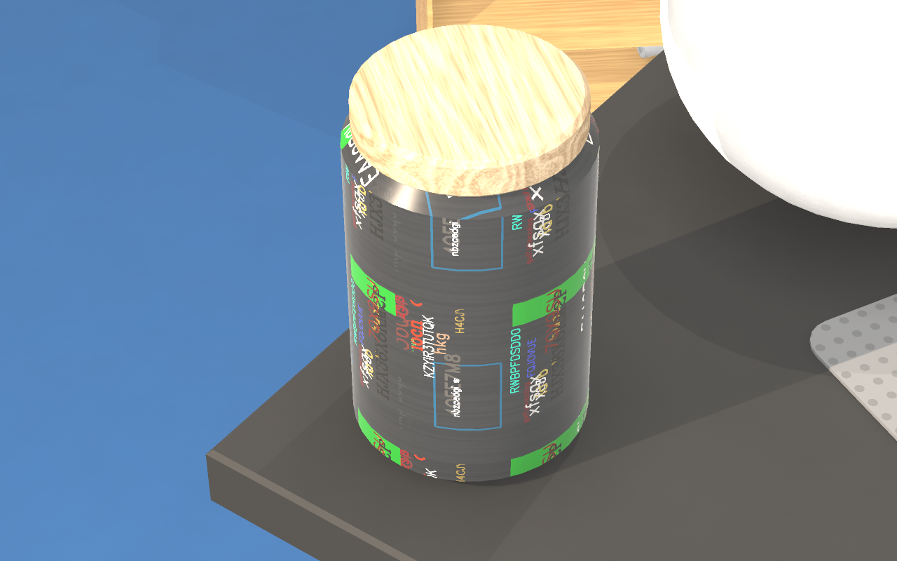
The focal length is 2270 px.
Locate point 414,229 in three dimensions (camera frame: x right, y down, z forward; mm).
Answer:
(-11, -17, 746)

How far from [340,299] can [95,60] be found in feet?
1.577

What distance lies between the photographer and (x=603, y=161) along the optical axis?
96.9cm

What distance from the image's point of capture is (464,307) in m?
0.764

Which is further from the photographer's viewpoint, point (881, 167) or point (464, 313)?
point (881, 167)

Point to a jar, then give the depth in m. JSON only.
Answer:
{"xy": [470, 249], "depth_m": 0.747}

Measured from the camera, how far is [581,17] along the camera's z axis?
222.6 cm

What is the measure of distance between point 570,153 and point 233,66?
5.630ft

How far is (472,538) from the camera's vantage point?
80.5 centimetres

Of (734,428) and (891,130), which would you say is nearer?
(734,428)

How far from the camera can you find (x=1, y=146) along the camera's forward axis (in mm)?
2329

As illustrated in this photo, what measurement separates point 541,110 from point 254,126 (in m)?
1.621

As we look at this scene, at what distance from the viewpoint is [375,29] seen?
248.2 centimetres

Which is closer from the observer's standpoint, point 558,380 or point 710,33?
point 558,380

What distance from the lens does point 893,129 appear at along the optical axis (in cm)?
97.8

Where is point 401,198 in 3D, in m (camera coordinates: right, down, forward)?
(-0.015, -0.027, 0.744)

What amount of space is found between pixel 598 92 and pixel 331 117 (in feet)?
0.923

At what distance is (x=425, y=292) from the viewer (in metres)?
0.763
